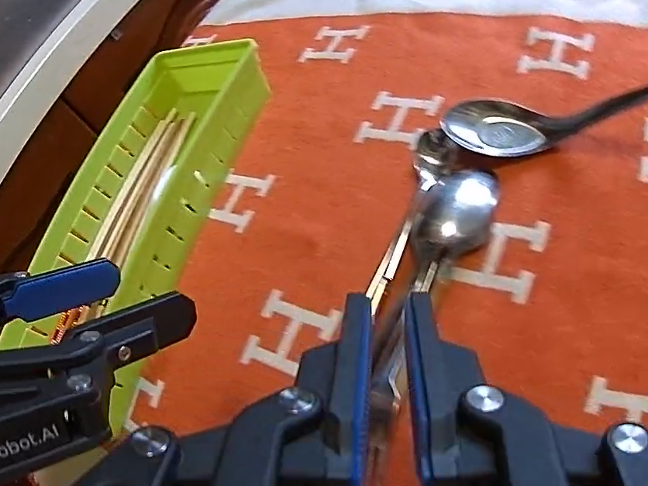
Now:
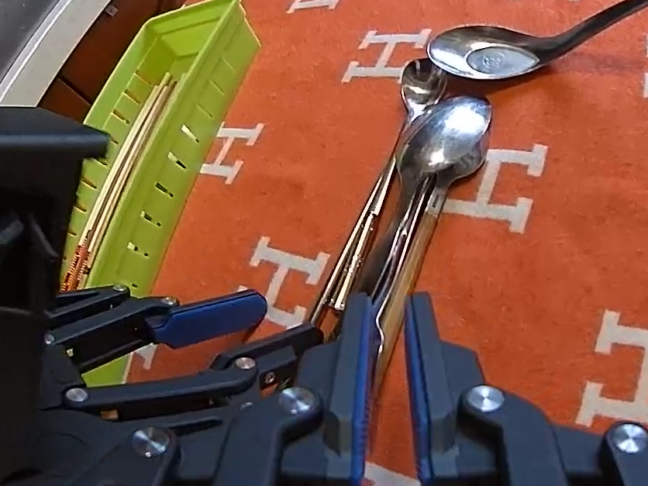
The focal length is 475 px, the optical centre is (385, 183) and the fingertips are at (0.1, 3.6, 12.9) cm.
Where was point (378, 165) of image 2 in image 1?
[391, 229]
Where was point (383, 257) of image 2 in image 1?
[396, 320]
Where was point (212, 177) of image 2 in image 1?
[222, 224]
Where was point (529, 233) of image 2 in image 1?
[529, 304]
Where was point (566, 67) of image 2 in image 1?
[571, 147]
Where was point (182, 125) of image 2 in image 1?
[194, 170]
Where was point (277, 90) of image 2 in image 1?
[289, 142]
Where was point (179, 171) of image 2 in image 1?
[189, 215]
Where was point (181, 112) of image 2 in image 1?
[194, 156]
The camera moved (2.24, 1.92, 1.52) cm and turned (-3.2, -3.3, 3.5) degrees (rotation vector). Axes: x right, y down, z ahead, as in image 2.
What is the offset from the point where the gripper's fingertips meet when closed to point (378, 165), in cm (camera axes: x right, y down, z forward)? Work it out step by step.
In image 1: (391, 229)
Lens distortion: small
With the camera's turn undone = (391, 229) rotated by (3.2, 3.3, -3.5) degrees = (420, 201)
Shift in x = 420 - 378 = 42 px
Pixels from centre = 420 - 385 = 35 px
Depth = (focal length * move right - pixels from centre * move ahead) / shift = (475 * 2.24 - 35 * 1.52) / 42 = (1064 - 53.2) / 42 = 1010.8 / 42 = 24.1 cm
Right of the camera = (x - centre x) * depth / focal length = (378 - 385) * 24.1 / 475 = -0.4 cm
Down from the camera = (y - centre y) * depth / focal length = (165 - 183) * 24.1 / 475 = -0.9 cm
Offset = (right, down, depth) - fingertips = (-0.4, -0.9, 24.1) - (0.1, 3.6, 12.9) = (-0.5, -4.5, 11.2) cm
Between the fingers? no
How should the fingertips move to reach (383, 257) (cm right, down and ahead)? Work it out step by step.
In image 1: (396, 320)
Lens distortion: small
With the camera's turn undone = (396, 320) rotated by (3.2, 3.3, -3.5) degrees = (431, 290)
Shift in x = 431 - 383 = 48 px
Pixels from centre = 431 - 385 = 46 px
Depth = (focal length * move right - pixels from centre * move ahead) / shift = (475 * 2.24 - 46 * 1.52) / 48 = (1064 - 69.92) / 48 = 994.08 / 48 = 20.7 cm
Right of the camera = (x - centre x) * depth / focal length = (383 - 385) * 20.7 / 475 = -0.1 cm
Down from the camera = (y - centre y) * depth / focal length = (257 - 183) * 20.7 / 475 = 3.2 cm
Offset = (right, down, depth) - fingertips = (-0.1, 3.2, 20.7) - (0.1, 3.6, 12.9) = (-0.2, -0.4, 7.8) cm
Between the fingers? no
